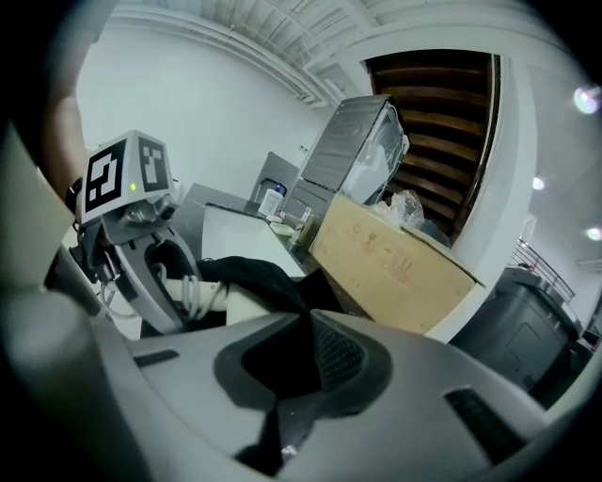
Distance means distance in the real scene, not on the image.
Could you work out the distance between the spot at 362,250 and the spot at 218,254?

406 millimetres.

How far does the camera sit from the spot at 354,302?

416 millimetres.

Tell me the distance between the spot at 191,143 and the spot at 357,117.

2055 millimetres.

what is distance of the spot at 218,254 to the camera

320 millimetres.

If I'm looking through this camera, how far away is the spot at 191,143?

1376 millimetres.

For the log: distance between the spot at 354,302 and the spot at 307,177?

1010 millimetres.

